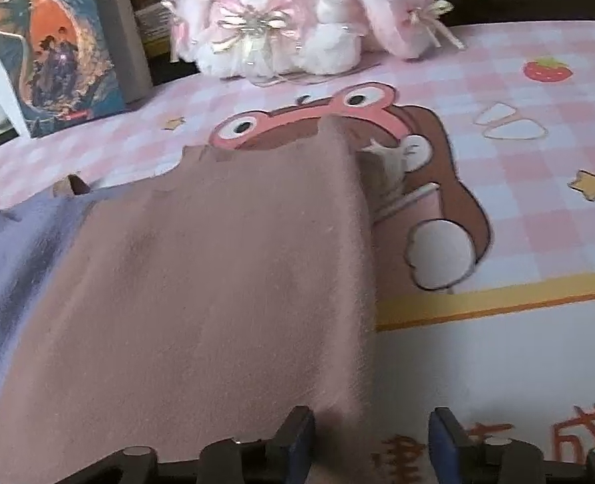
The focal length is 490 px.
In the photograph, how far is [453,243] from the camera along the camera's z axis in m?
0.23

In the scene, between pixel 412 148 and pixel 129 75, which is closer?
pixel 412 148

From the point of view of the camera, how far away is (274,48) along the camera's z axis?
1.240ft

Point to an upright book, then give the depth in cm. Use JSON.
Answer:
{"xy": [45, 30], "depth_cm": 43.5}

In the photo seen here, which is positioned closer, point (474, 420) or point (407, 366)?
point (474, 420)

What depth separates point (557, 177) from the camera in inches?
9.50

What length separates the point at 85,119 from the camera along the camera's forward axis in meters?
0.48

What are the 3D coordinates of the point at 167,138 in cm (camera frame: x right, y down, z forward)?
(-10.8, -8.7, 39.7)

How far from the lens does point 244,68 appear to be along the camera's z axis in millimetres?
399

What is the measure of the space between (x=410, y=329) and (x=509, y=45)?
11.28 inches

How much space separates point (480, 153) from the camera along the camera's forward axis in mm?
272

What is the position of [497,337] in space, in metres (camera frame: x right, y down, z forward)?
(0.080, 0.038, 0.187)

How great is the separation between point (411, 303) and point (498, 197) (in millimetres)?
80

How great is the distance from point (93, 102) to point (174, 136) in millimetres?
143

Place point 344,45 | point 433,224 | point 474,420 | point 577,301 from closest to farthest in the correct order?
1. point 474,420
2. point 577,301
3. point 433,224
4. point 344,45

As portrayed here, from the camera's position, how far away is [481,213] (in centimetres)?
23.8

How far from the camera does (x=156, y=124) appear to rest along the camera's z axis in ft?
1.40

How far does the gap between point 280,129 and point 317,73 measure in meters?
0.07
